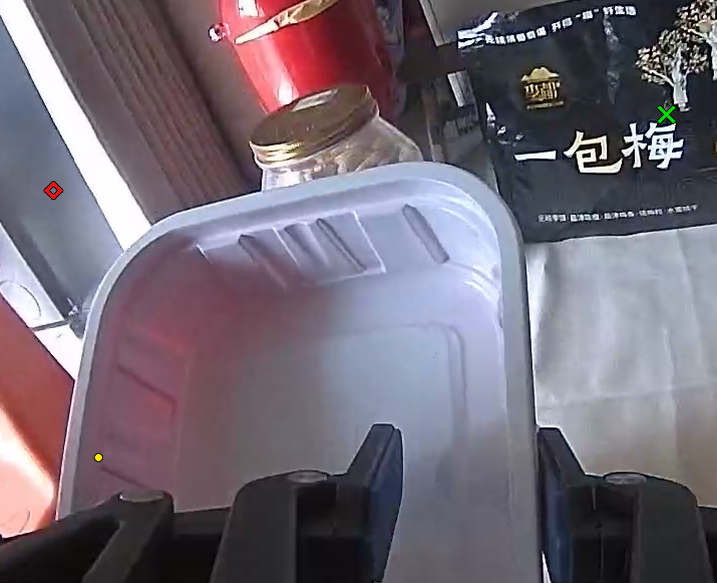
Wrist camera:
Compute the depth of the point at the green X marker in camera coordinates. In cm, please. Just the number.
42.9
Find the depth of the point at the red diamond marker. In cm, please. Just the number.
153.4
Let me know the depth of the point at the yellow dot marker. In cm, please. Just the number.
16.5
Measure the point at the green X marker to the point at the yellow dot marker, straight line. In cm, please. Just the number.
39.4
